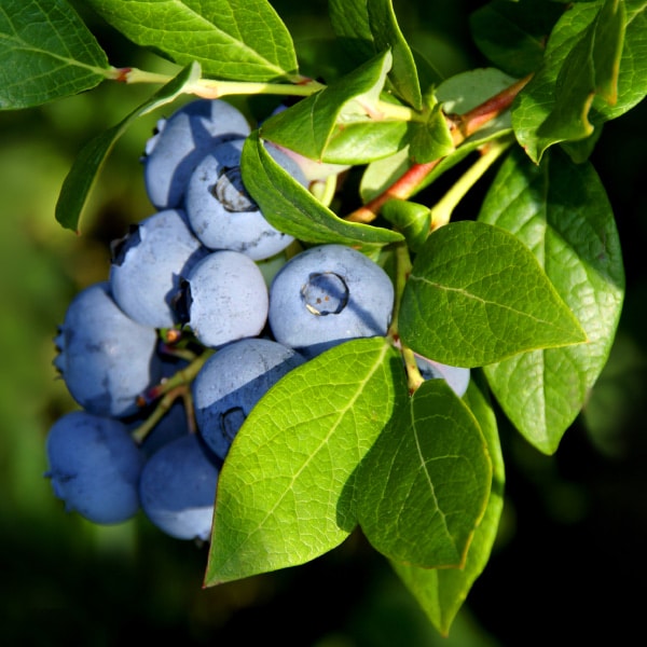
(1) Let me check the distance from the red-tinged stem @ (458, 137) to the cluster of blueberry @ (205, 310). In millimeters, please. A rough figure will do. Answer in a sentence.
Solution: They're about 35 millimeters apart.
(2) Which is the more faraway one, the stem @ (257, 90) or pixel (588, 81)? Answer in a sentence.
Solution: I'd go with the stem @ (257, 90).
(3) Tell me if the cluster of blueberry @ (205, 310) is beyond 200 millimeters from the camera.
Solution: no
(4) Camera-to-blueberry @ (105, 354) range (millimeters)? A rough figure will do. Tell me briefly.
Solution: 152 millimeters, roughly.
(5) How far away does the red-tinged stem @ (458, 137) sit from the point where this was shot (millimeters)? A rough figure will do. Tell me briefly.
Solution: Maybe 139 millimeters.
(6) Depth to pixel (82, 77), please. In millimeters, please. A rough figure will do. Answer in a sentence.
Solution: Pixel (82, 77) sits about 145 millimeters away.
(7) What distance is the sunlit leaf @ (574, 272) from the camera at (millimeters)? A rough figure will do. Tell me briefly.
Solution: Somewhere near 146 millimeters.
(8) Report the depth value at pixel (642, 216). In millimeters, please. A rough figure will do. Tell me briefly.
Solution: Roughly 191 millimeters.
